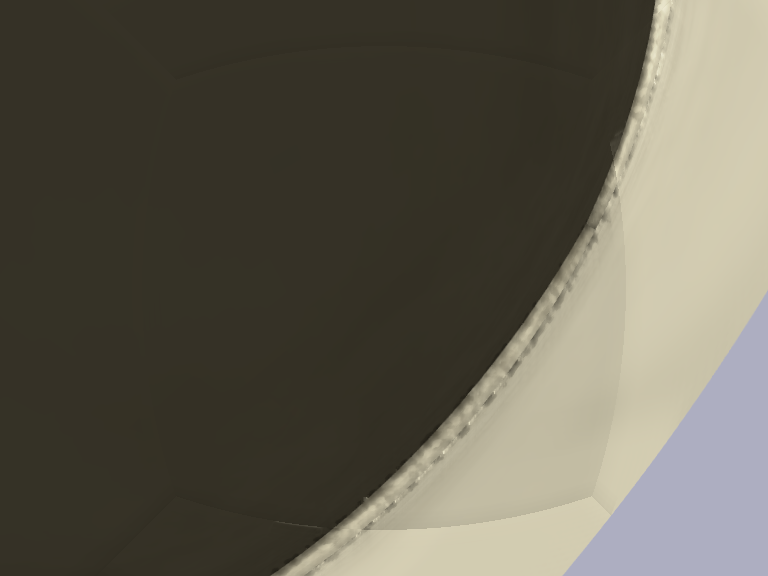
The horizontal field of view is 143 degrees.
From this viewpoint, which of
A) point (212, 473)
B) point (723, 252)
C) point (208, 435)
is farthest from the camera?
point (212, 473)

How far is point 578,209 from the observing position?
972 millimetres

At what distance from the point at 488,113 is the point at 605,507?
0.677ft

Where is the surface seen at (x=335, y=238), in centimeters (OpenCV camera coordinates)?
(-2.2, -2.2, 13.5)

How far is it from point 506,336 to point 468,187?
116.7cm

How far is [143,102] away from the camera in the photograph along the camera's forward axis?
50 millimetres

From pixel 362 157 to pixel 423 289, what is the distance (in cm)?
14.2

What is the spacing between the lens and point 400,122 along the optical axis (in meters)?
0.121

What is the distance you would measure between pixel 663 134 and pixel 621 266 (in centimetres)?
7.0

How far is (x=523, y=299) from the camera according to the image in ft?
3.060

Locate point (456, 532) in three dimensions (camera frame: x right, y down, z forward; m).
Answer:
(0.010, 0.035, 0.033)

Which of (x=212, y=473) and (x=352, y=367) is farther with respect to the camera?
(x=352, y=367)

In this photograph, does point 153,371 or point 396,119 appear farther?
point 396,119

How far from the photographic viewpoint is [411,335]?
284mm

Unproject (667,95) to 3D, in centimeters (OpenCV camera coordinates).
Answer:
(15.1, -10.2, 9.0)

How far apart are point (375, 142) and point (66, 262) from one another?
4.70 inches

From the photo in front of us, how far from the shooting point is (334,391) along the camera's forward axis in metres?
0.228

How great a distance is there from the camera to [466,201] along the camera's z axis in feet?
0.698

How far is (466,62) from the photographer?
12.5cm

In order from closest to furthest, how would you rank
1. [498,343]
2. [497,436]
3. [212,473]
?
[497,436] < [212,473] < [498,343]

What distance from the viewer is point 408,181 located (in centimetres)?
15.0

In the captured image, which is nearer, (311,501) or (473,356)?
(311,501)

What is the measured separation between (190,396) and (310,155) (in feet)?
0.380
